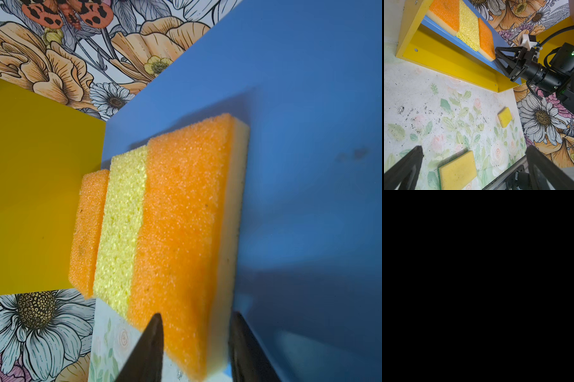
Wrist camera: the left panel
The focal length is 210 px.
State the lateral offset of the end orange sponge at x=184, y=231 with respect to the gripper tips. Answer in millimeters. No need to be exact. 5 mm to the left
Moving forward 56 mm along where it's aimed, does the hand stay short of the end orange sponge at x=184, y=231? no
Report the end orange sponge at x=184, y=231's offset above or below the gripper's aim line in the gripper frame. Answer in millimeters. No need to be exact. 24 mm up
